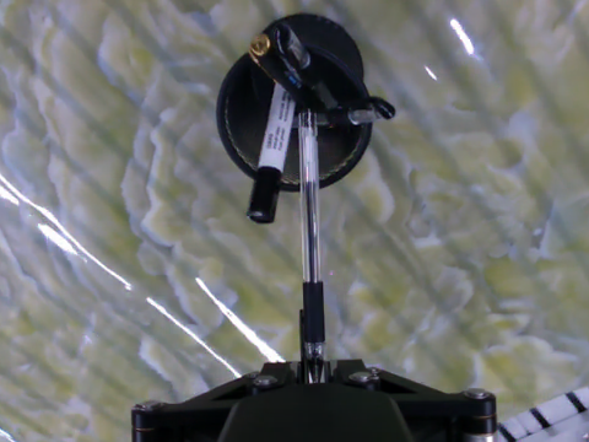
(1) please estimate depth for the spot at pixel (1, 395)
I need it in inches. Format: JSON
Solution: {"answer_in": 23.5}
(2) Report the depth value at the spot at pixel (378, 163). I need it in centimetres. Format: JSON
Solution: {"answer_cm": 43.2}
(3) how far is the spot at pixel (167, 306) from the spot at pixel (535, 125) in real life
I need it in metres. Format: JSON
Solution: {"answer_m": 0.351}
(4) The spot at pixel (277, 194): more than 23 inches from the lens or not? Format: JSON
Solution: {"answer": false}
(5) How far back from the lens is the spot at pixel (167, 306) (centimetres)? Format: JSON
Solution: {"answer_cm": 51.9}
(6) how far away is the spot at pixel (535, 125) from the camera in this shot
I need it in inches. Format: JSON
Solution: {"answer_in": 16.0}
